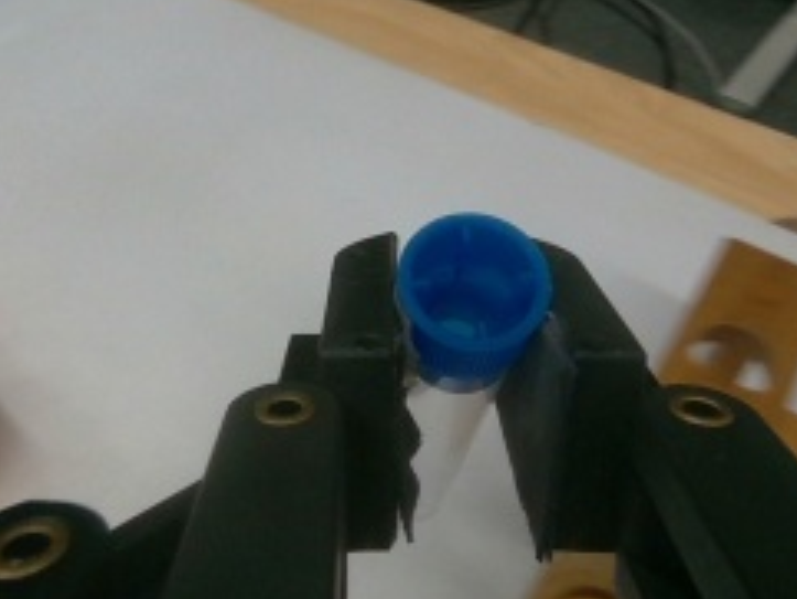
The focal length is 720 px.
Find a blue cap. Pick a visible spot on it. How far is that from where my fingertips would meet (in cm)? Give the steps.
Where the fingertips would meet: at (436, 302), depth ≈ 11.2 cm
Blue cap: at (474, 273), depth ≈ 8.7 cm
Forward = object depth − fingertip depth = 8.7 − 11.2 = -2.5 cm
Right of the fingertips ≈ 0.3 cm
Down from the fingertips ≈ -0.5 cm
Straight-line distance = √(forward² + right² + down²) = √((-2.5)² + 0.3² + (-0.5)²) = 2.6 cm
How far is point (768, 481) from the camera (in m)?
0.061
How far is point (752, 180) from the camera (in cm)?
39.6
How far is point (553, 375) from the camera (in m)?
0.077
